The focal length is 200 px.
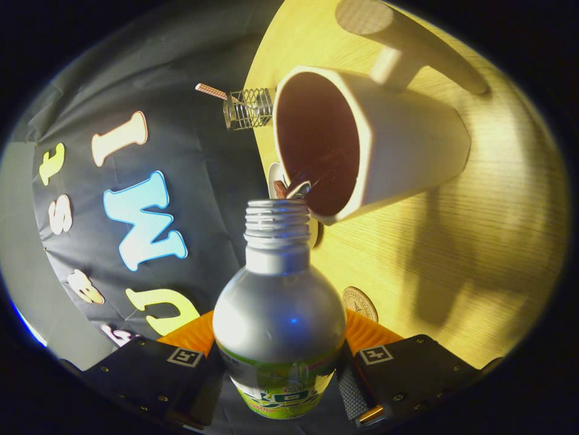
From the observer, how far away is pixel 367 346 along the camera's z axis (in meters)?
0.071

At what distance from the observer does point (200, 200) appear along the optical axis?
24.90 inches

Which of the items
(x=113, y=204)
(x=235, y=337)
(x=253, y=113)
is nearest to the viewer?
(x=235, y=337)

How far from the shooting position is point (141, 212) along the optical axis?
1.876ft

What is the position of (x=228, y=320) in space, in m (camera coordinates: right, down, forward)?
(-0.026, 0.050, 0.071)

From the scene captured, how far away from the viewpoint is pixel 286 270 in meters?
0.079

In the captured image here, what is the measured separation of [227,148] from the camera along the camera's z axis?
63.9cm

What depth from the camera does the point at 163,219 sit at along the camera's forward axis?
0.600 meters

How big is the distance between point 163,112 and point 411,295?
2.990 ft

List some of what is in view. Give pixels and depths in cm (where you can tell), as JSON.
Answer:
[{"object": "silver bottle", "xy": [279, 308], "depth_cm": 6.9}, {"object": "white cup", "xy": [408, 151]}, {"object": "small white dish", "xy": [275, 177]}, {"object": "wooden table", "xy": [468, 254]}, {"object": "round coaster", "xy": [360, 302], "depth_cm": 27.2}, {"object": "small wire holder", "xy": [249, 109]}]

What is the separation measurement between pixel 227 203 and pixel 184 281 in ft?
1.252

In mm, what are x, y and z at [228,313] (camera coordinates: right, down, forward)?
(-26, 46, 72)

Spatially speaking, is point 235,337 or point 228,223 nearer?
point 235,337

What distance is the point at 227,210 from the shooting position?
0.663 meters

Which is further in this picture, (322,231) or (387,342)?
(322,231)

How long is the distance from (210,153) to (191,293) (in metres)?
0.611

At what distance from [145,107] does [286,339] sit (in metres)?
0.909

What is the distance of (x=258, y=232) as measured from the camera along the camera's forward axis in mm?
80
